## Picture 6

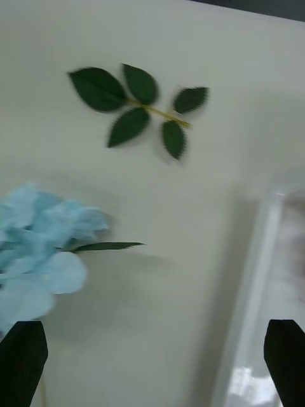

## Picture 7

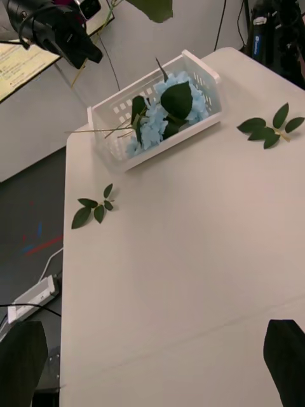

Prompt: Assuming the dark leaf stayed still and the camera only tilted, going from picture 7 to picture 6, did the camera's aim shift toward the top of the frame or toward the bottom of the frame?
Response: toward the bottom of the frame

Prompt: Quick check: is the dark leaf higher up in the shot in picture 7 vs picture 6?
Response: no

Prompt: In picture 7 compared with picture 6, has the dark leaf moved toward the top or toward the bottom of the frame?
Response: toward the bottom

